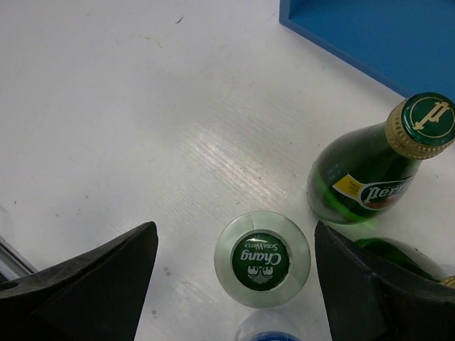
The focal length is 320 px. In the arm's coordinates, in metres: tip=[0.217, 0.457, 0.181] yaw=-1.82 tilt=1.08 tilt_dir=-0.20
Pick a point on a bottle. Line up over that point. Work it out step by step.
Bottle: pixel (362, 174)
Where the gripper would land: (236, 232)
Gap right in the image ≈ 0.070 m
Gap up in the image ≈ 0.036 m
Image right, in the arm's axes = (cos(yaw), sin(yaw)) = (cos(-1.82), sin(-1.82)) = (-0.247, -0.969)
Image up, in the arm's axes = (-sin(yaw), cos(yaw)) = (0.969, -0.247)
Move = gap right × image right + gap up × image up = 0.070 × (-0.247, -0.969) + 0.036 × (0.969, -0.247) = (0.018, -0.077) m
New position = tip + move = (0.217, 0.457) + (0.018, -0.077) = (0.235, 0.380) m
Length of the move = √(0.018² + (-0.077)²) = 0.079 m
Already lined up (within 0.02 m)? 0.079 ≥ 0.02, so no
